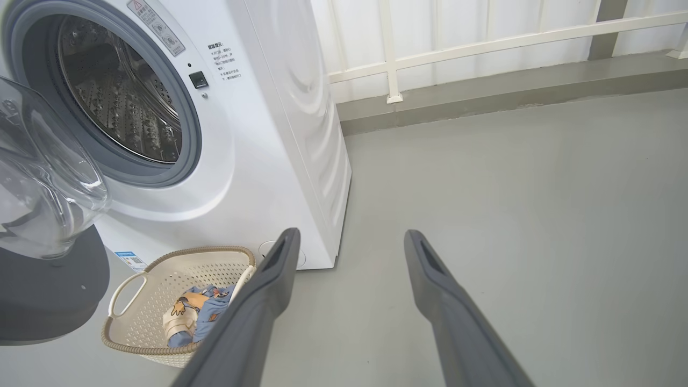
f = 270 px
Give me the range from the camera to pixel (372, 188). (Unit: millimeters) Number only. 836
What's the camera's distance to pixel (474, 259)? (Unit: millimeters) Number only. 551
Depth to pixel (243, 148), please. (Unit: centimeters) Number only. 43
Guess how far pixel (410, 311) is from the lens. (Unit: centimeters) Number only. 50
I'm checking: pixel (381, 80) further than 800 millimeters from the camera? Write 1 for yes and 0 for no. 1
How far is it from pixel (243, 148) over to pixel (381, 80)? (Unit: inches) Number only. 37
